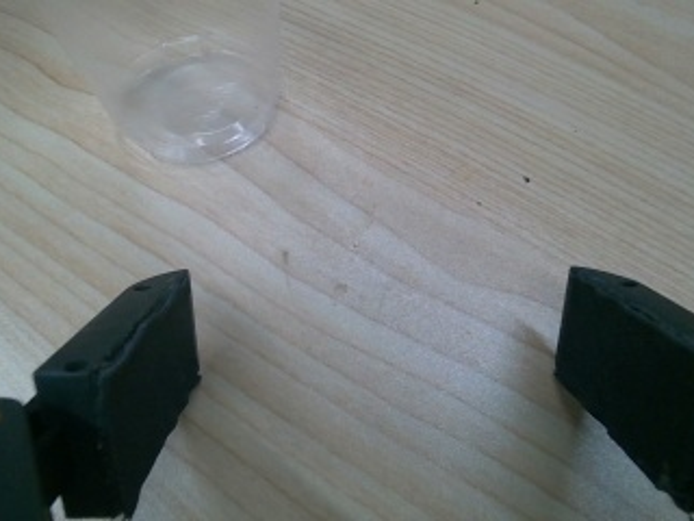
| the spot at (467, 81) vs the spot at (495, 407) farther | The spot at (467, 81) |
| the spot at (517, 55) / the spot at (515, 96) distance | 0.019 metres |
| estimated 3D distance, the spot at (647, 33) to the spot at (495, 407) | 0.140 metres |
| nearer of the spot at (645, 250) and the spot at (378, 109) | The spot at (645, 250) |
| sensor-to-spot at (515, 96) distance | 0.143 metres |
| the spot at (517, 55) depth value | 0.152 metres |
